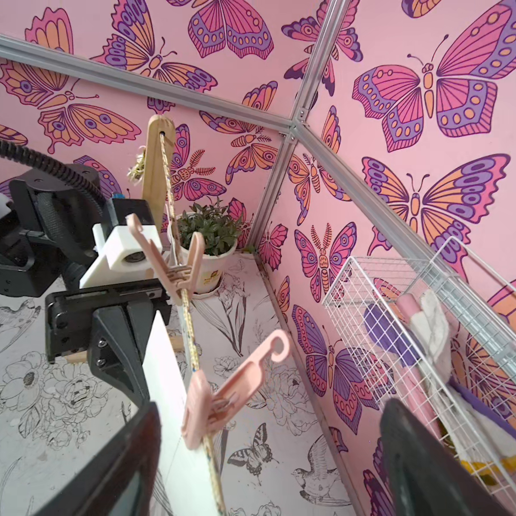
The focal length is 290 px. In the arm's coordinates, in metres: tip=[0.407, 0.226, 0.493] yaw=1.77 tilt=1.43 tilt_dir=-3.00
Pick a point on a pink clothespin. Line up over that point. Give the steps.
Pink clothespin: pixel (208, 411)
Where the gripper would land: (219, 500)
Offset right in the image ≈ -0.016 m
Offset up in the image ≈ 0.024 m
Image right, in the arm's axes = (cos(yaw), sin(yaw)) = (cos(1.77), sin(1.77)) = (-0.198, 0.980)
Image up, in the arm's axes = (-sin(yaw), cos(yaw)) = (-0.980, -0.198)
Move = offset right × image right + offset up × image up = -0.016 × (-0.198, 0.980) + 0.024 × (-0.980, -0.198) = (-0.020, -0.020) m
New position = tip + move = (0.407, 0.226) + (-0.020, -0.020) = (0.387, 0.206) m
Length of the move = √((-0.020)² + (-0.020)²) = 0.028 m
Lined up to begin with (within 0.02 m)? 0.028 ≥ 0.02, so no
